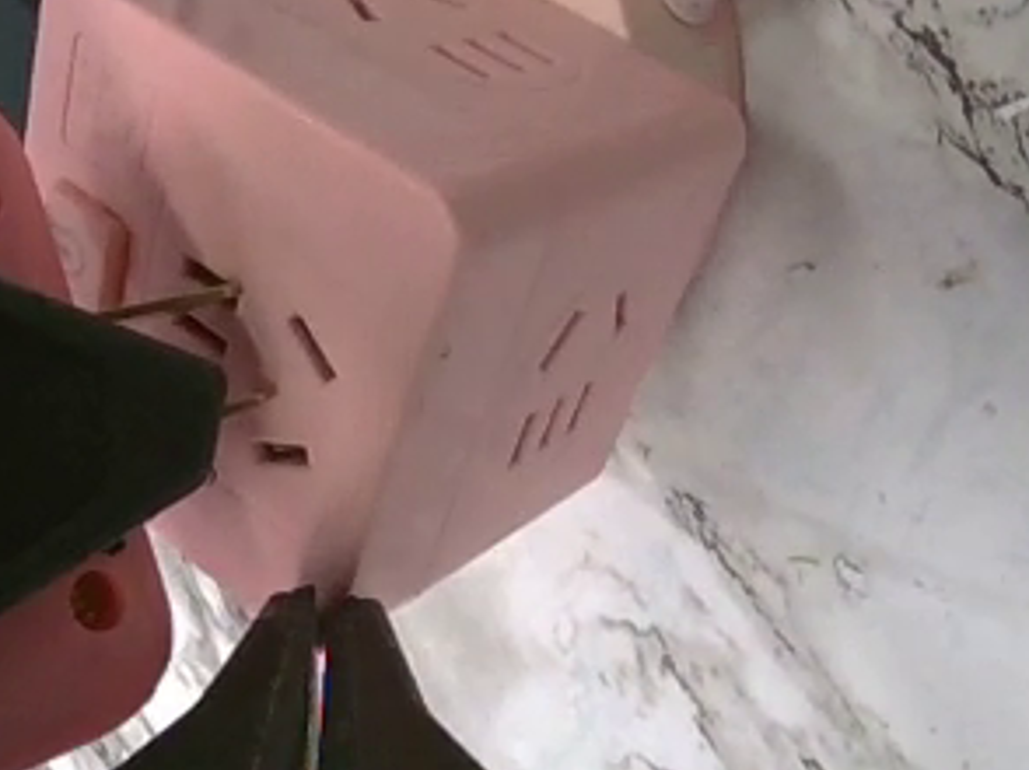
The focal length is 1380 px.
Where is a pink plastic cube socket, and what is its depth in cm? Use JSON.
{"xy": [456, 194], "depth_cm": 12.4}
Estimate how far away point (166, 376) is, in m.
0.131
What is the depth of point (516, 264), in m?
0.134
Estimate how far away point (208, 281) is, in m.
0.146
